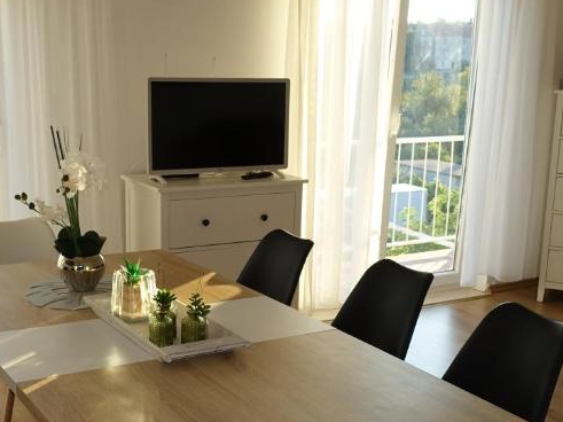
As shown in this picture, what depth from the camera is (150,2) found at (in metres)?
4.83

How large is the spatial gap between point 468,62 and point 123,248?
275 cm

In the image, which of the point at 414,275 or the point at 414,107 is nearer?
the point at 414,275

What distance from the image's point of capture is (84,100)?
4603mm

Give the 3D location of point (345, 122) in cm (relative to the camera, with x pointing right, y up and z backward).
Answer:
(38, 52, -538)

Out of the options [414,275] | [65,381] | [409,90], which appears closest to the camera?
[65,381]

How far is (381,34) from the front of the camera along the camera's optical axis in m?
5.41

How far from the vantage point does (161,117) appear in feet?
15.3

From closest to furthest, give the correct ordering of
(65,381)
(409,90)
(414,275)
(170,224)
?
(65,381)
(414,275)
(170,224)
(409,90)

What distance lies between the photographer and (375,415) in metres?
2.12

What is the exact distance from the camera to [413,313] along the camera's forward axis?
2925 mm

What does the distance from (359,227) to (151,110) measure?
156cm

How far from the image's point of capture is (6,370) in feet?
7.64

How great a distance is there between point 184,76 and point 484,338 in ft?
9.33

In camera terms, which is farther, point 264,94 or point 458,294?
point 458,294

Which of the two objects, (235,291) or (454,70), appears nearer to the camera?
(235,291)

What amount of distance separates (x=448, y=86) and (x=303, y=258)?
10.1 feet

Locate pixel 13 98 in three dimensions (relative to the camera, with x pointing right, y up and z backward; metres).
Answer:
(-1.28, 0.53, -4.38)

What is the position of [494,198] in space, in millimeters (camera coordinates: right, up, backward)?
(1453, 78, -6178)

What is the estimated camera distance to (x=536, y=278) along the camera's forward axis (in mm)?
6593

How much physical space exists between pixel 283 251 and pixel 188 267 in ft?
1.24

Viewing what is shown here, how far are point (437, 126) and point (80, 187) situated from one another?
3.69 metres

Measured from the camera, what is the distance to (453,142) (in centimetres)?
627
